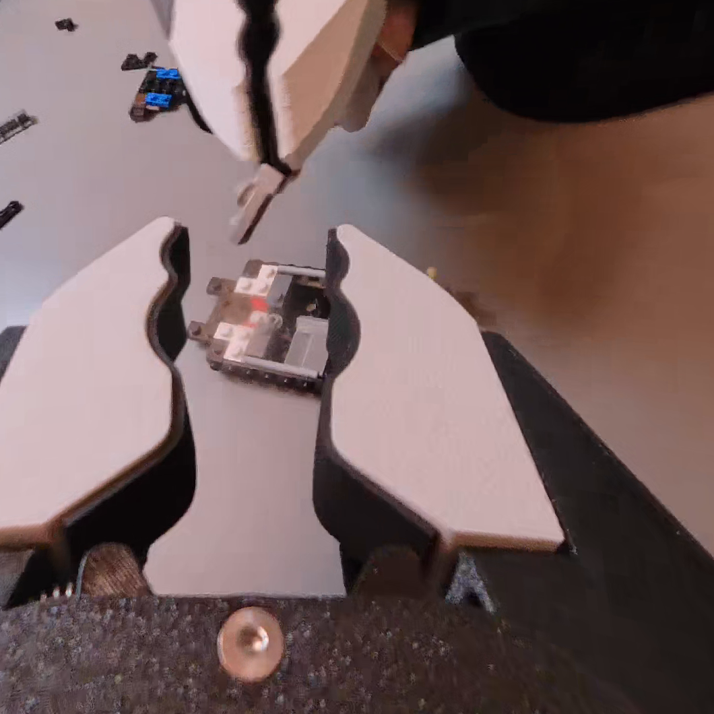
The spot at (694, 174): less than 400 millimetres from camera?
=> yes
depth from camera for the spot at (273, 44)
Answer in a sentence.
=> In camera coordinates, the spot at (273, 44) has a depth of 154 millimetres.
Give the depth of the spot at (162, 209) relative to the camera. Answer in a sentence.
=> In this image, the depth of the spot at (162, 209) is roughly 276 millimetres.
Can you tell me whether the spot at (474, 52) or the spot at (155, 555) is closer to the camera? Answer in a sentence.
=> Depth-wise, of the spot at (474, 52) and the spot at (155, 555), the nearer is the spot at (155, 555).
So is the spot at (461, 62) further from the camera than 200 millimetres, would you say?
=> yes
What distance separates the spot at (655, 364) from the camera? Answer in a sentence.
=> The z-distance from the camera to the spot at (655, 364) is 209 millimetres.
